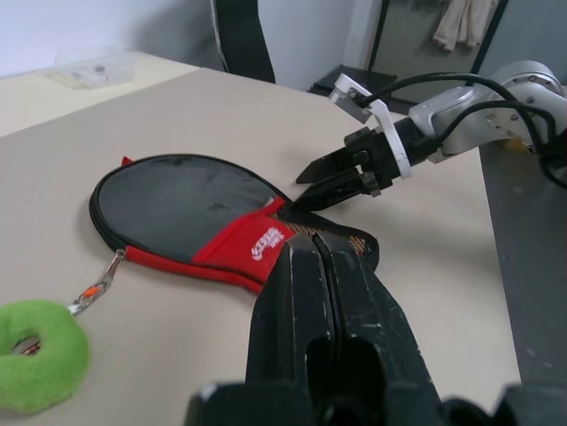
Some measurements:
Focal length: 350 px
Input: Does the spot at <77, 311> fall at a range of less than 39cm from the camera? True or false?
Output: True
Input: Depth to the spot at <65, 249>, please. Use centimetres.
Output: 29.0cm
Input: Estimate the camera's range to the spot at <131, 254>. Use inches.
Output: 11.1in
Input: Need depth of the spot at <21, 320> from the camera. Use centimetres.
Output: 20.3cm
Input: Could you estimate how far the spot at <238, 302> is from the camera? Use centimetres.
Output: 27.1cm
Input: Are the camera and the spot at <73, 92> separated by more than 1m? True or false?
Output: False
